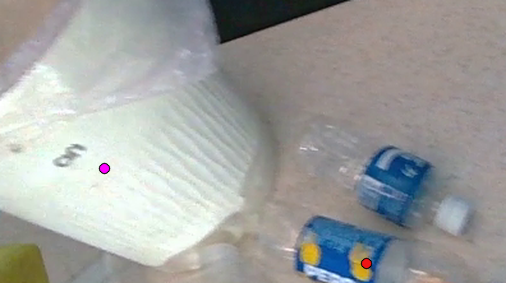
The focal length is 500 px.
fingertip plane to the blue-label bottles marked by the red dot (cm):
21.8
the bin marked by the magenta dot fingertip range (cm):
32.4
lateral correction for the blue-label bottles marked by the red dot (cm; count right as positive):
6.1
